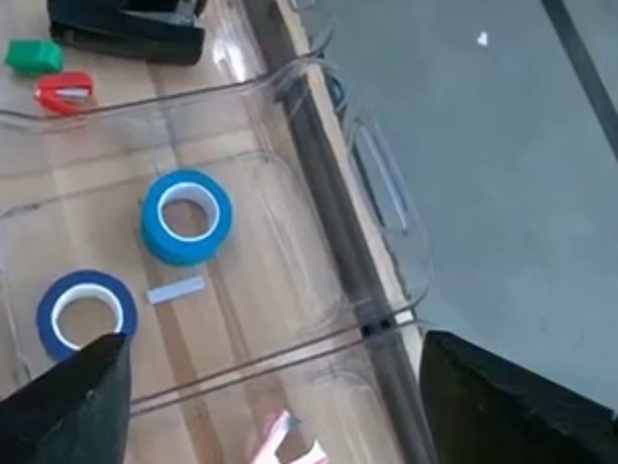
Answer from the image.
<question>In this photo, does the red staple remover at [63, 90] lie less than 90 centimetres from the point the shot was taken from? Yes or no?</question>
<answer>Yes</answer>
<question>What's the distance from my viewpoint to the black stapler at [126, 15]? A rough figure will do.</question>
<answer>Close to 47 centimetres.</answer>
<question>Distance to pixel [523, 21] exceeds distance to pixel [27, 298] by how much? A rough figure will do.</question>
<answer>It's 153 centimetres farther away.</answer>
<question>Determine the additional camera distance of pixel [507, 134] over pixel [515, 444]. A rough figure will do.</question>
<answer>170 centimetres.</answer>
<question>Which of pixel [65, 29] and pixel [430, 90] is at the front, depth-wise?</question>
<answer>Pixel [65, 29] is nearer the lens.</answer>
<question>Please identify which of the green staple remover at [33, 55] and pixel [576, 29] is nearest the camera.</question>
<answer>The green staple remover at [33, 55] is nearer.</answer>
